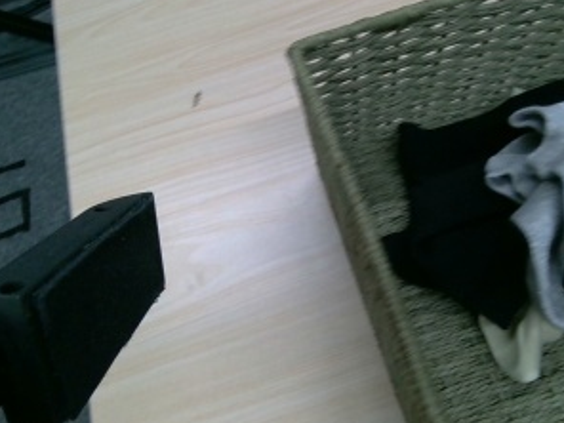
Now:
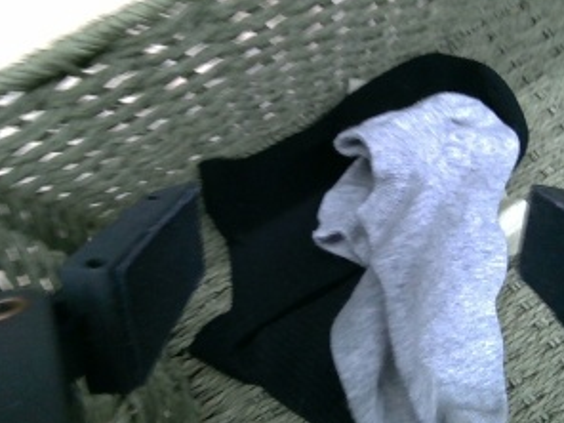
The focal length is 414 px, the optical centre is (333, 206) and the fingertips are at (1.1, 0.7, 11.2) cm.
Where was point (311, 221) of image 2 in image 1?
[478, 173]
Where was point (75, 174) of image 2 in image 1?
[345, 101]
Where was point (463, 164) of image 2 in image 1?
out of view
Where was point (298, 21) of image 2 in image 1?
[510, 30]
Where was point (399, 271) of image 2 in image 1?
out of view
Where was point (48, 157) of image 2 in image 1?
[345, 82]
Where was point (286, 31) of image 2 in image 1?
[500, 35]
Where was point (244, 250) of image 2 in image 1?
[422, 189]
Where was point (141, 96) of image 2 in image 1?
[410, 56]
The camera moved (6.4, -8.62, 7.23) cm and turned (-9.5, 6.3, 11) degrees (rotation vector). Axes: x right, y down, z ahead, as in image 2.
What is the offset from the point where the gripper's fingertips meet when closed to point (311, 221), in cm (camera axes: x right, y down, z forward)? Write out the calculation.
Same point in image 1: (478, 173)
Lens distortion: small
Without the rotation = (478, 173) rotated by (9.5, -6.3, -11) degrees = (417, 82)
Disparity in y = 82 - 221 = -139 px
Pixels from centre = 82 - 206 = -124 px
Depth = (focal length * move down - pixels from centre * move ahead) / disparity = (414 * (-8.62) - (-124) * 7.23) / (-139) = (-3568.68 - (-896.52)) / (-139) = -2672.16 / (-139) = 19.2 cm
Right of the camera = (x - centre x) * depth / focal length = (311 - 333) * 19.2 / 414 = -1.0 cm
Down from the camera = (y - centre y) * depth / focal length = (221 - 206) * 19.2 / 414 = 0.7 cm
From the fingertips = (right, down, depth) - fingertips = (-1.0, 0.7, 19.2) - (1.1, 0.7, 11.2) = (-2.1, 0.0, 8.0) cm
Between the fingers? no
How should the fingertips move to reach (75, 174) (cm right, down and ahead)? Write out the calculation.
Same point in image 1: (345, 101)
Lens distortion: small
Without the rotation = (345, 101) rotated by (9.5, -6.3, -11) degrees = (270, 28)
Disparity in x = 270 - 75 = 195 px
Pixels from centre = 270 - 333 = -63 px
Depth = (focal length * move right - pixels from centre * move ahead) / disparity = (414 * 6.4 - (-63) * 7.23) / 195 = (2649.6 - (-455.49)) / 195 = 3105.09 / 195 = 15.9 cm
Right of the camera = (x - centre x) * depth / focal length = (75 - 333) * 15.9 / 414 = -9.9 cm
Down from the camera = (y - centre y) * depth / focal length = (174 - 206) * 15.9 / 414 = -1.2 cm
From the fingertips = (right, down, depth) - fingertips = (-9.9, -1.2, 15.9) - (1.1, 0.7, 11.2) = (-11.0, -1.9, 4.7) cm
Between the fingers? no
